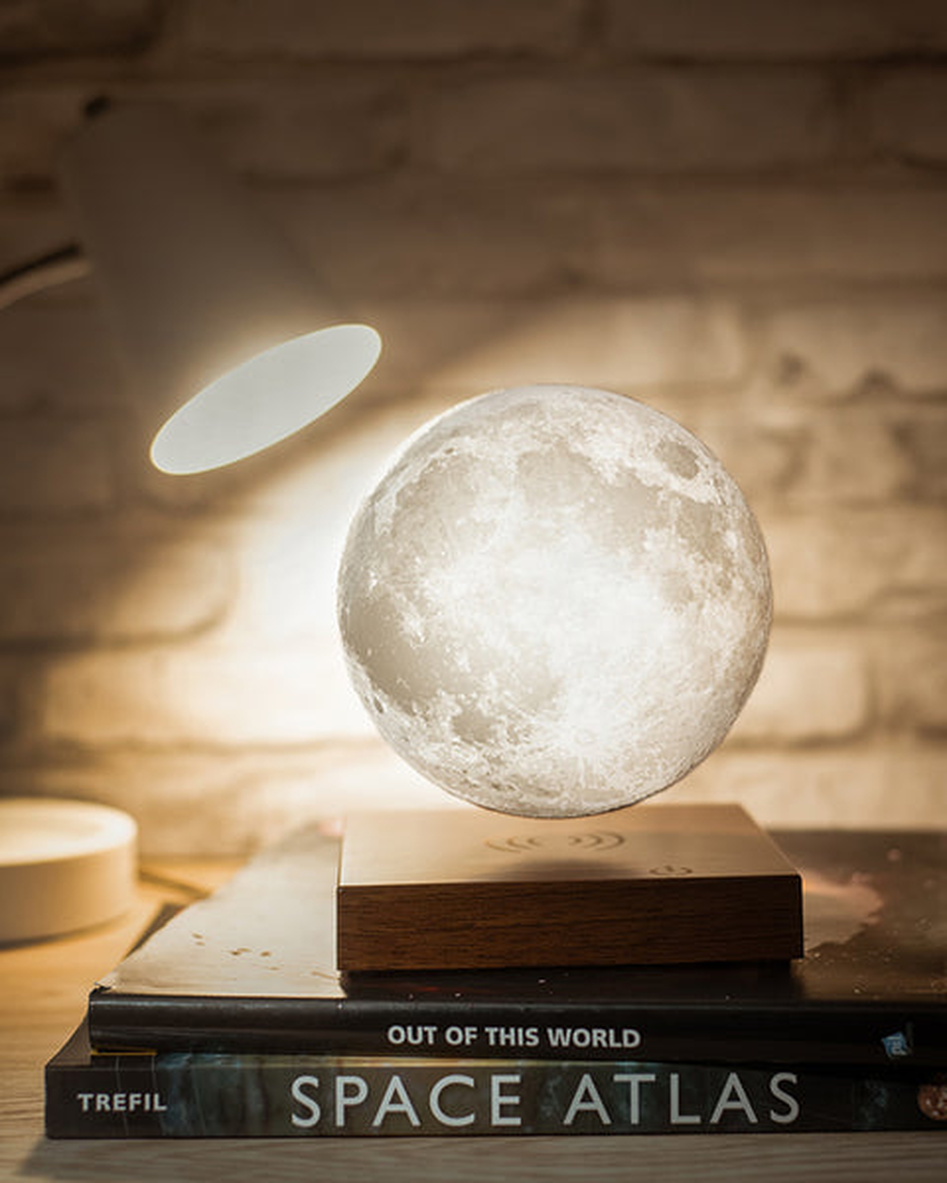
**Question:** distance camera the wooden lamp base
**Answer:** ~57.8 cm

**Question:** distance camera the painted brick at (636, 121)
**Answer:** ~82.3 cm

**Question:** distance camera the glowing moon sphere
**Answer:** ~55.2 cm

**Question:** distance camera the spot at pixel (198, 302)
**Answer:** ~62.5 cm

**Question:** distance camera the spot at pixel (768, 231)
**Answer:** ~82.5 cm

